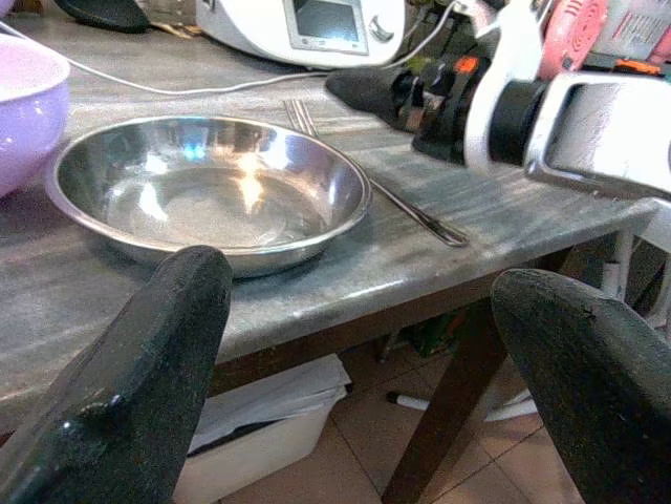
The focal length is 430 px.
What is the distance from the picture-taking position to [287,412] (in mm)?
691

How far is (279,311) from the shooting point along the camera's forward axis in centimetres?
18.4

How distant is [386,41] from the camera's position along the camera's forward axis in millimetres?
590

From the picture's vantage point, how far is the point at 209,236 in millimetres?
220

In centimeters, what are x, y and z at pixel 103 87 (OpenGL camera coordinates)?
(-20.5, 14.0, -36.5)

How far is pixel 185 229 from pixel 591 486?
7.85 inches

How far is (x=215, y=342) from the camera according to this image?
0.090 metres

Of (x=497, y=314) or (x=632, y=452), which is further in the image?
(x=497, y=314)

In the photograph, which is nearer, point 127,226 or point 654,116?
point 654,116

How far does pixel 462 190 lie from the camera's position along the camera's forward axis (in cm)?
31.3

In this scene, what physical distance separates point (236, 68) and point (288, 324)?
0.401 metres

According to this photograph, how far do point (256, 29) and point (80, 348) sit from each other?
0.467 m

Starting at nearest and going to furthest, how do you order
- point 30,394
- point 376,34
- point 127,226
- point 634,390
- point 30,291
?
point 634,390
point 30,394
point 30,291
point 127,226
point 376,34

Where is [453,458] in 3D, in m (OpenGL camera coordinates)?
(0.173, -0.318, -0.649)

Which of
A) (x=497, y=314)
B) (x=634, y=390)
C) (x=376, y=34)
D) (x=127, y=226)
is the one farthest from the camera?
(x=376, y=34)

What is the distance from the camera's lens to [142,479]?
62 mm

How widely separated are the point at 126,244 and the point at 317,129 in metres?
0.236

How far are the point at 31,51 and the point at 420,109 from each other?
0.208m

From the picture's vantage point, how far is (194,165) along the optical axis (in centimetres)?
25.0

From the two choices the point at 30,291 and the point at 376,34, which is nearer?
the point at 30,291

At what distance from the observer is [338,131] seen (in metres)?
0.375

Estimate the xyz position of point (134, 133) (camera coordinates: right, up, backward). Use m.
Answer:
(-0.114, 0.065, -0.235)
